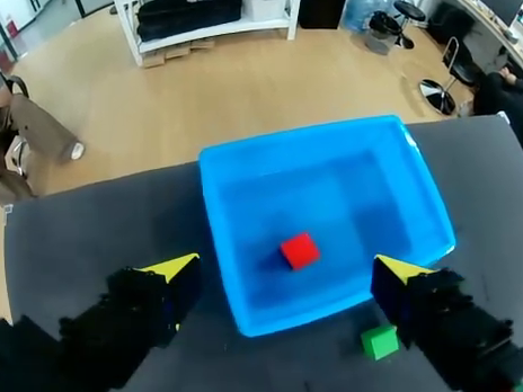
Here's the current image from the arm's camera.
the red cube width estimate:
3cm
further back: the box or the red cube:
the box
